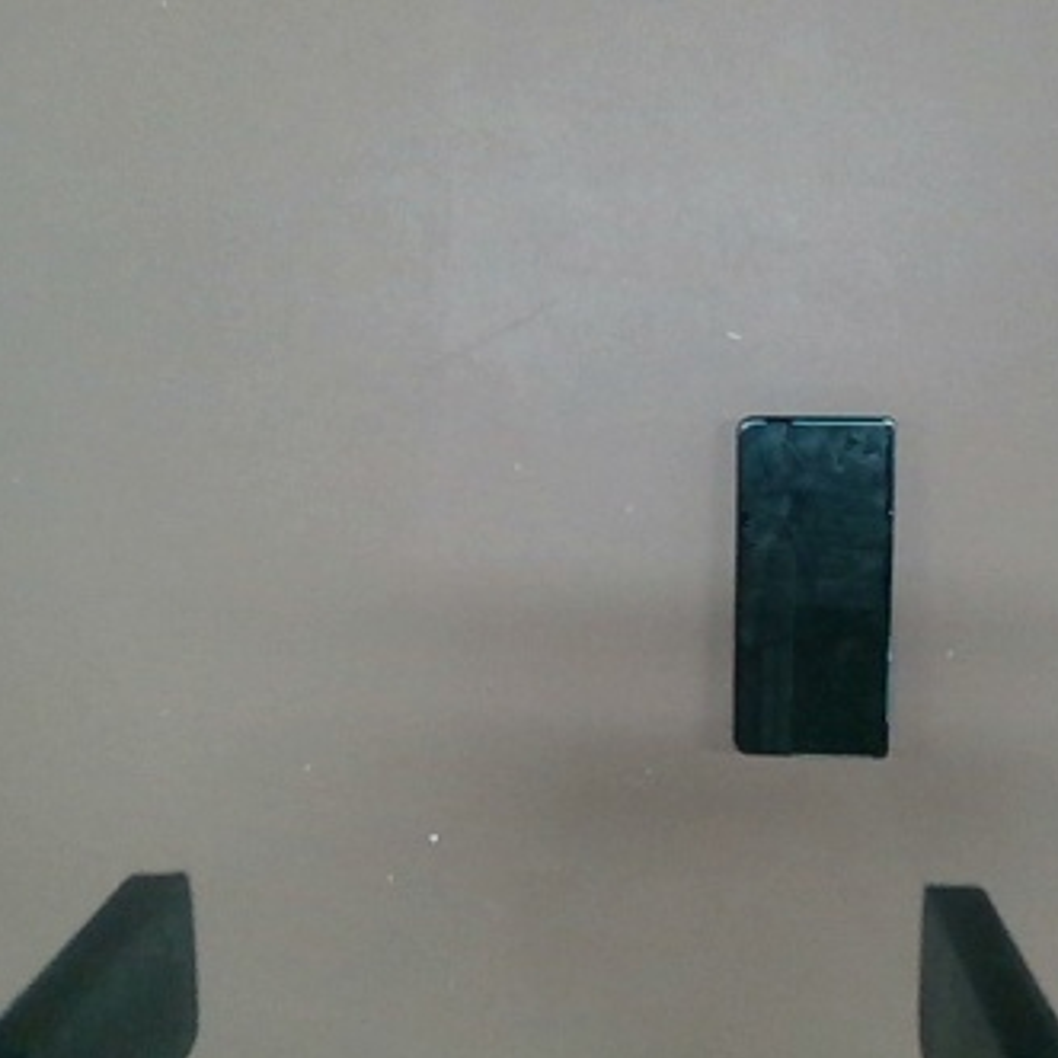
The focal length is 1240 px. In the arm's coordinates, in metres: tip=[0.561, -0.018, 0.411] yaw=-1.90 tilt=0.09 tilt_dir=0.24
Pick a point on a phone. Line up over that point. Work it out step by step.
Phone: pixel (816, 586)
Spot straight below the gripper: (664, 554)
Gap right in the image ≈ 0.069 m
Gap up in the image ≈ -0.014 m
Image right, in the arm's axes = (cos(yaw), sin(yaw)) = (cos(-1.90), sin(-1.90)) = (-0.323, -0.946)
Image up, in the arm's axes = (-sin(yaw), cos(yaw)) = (0.946, -0.323)
Move = gap right * image right + gap up * image up = 0.069 * (-0.323, -0.946) + (-0.014) * (0.946, -0.323) = (-0.036, -0.061) m
Target = tip + move = (0.561, -0.018) + (-0.036, -0.061) = (0.525, -0.079) m
Distance to move = sqrt((-0.036)^2 + (-0.061)^2) = 0.071 m
Lined up before the move (within 0.02 m)? 0.071 >= 0.02, so no
